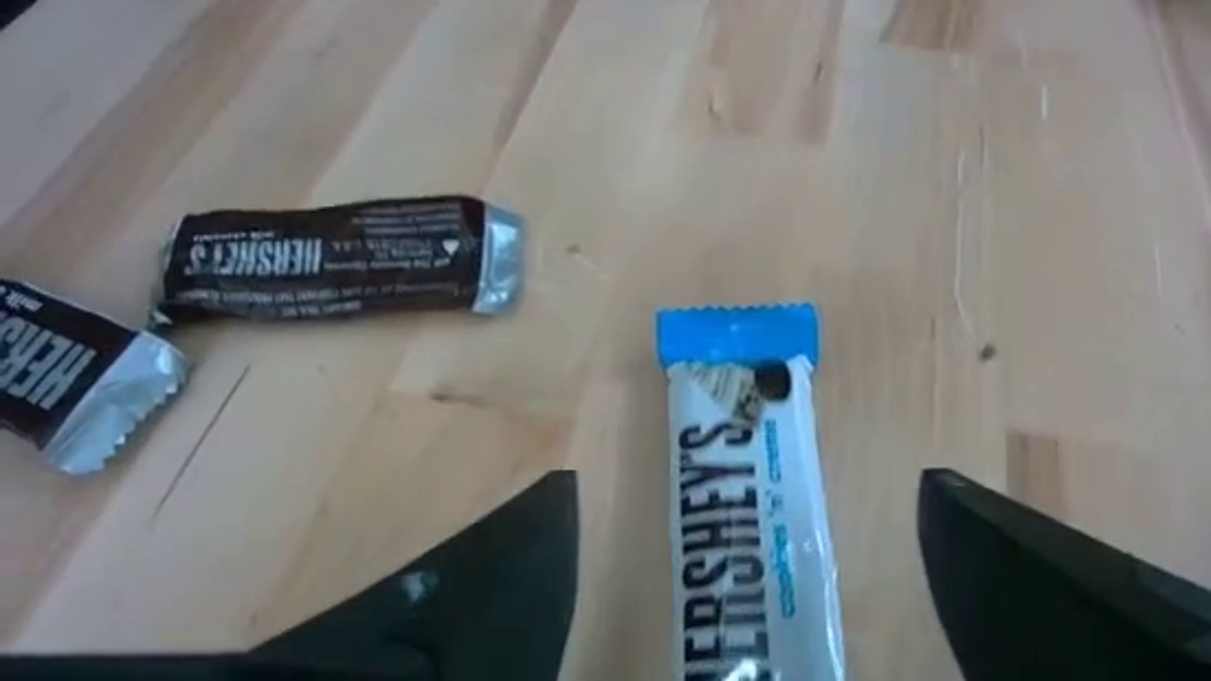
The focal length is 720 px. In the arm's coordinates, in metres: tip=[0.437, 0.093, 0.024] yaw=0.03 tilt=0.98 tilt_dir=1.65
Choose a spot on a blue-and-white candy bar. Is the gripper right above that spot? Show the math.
Blue-and-white candy bar: pixel (754, 589)
Spot straight below the gripper: (768, 555)
Offset right in the image ≈ -0.002 m
Offset up in the image ≈ -0.006 m
Image right, in the arm's axes = (cos(yaw), sin(yaw)) = (cos(0.03), sin(0.03)) = (1.000, 0.030)
Image up, in the arm's axes = (-sin(yaw), cos(yaw)) = (-0.030, 1.000)
Move = offset right * image right + offset up * image up = -0.002 * (1.000, 0.030) + (-0.006) * (-0.030, 1.000) = (-0.002, -0.006) m
Target = tip + move = (0.437, 0.093) + (-0.002, -0.006) = (0.435, 0.087) m
Distance to move = sqrt((-0.002)^2 + (-0.006)^2) = 0.006 m
Lined up (within 0.02 m)? 0.006 < 0.02, so yes
